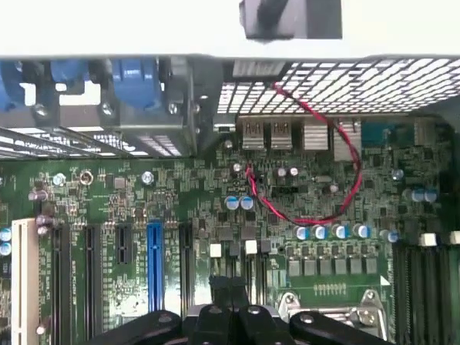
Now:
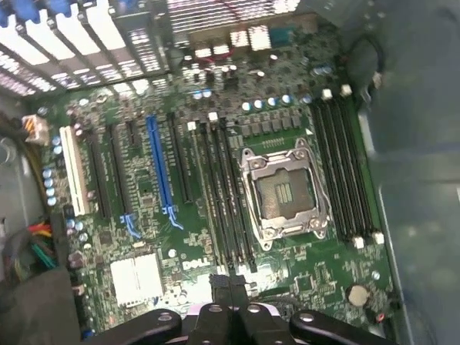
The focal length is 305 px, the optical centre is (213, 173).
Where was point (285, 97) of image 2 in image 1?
[362, 229]
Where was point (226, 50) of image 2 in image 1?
[289, 145]
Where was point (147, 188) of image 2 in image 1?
hidden
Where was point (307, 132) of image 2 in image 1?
[383, 281]
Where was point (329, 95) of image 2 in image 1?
[431, 243]
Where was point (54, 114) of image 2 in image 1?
[11, 189]
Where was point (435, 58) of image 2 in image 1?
out of view
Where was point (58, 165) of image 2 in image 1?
[2, 270]
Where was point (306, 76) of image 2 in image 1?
[395, 197]
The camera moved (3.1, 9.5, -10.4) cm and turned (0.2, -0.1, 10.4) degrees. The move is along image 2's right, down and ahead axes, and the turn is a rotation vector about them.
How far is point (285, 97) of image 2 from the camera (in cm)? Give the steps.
Match in image 1: (362, 229)
Lens distortion: small
With the camera's turn undone = (362, 229) rotated by (-0.2, 0.1, -10.4) degrees = (371, 202)
Disparity in y = 202 − 97 = 105 px
Pixels from centre = 202 − 173 = 29 px
Depth = (focal length × move down − pixels from centre × move ahead) / disparity = (305 × 9.5 − 29 × (-10.4)) / 105 = (2897.5 − (-301.6)) / 105 = 3199.1 / 105 = 30.5 cm
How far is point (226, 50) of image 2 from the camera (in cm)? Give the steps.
Match in image 1: (289, 145)
Lens distortion: small
With the camera's turn undone = (289, 145) rotated by (-0.2, 0.1, -10.4) degrees = (283, 133)
Disparity in y = 133 − 50 = 83 px
Pixels from centre = 133 − 173 = -40 px
Depth = (focal length × move down − pixels from centre × move ahead) / disparity = (305 × 9.5 − (-40) × (-10.4)) / 83 = (2897.5 − 416) / 83 = 2481.5 / 83 = 29.9 cm
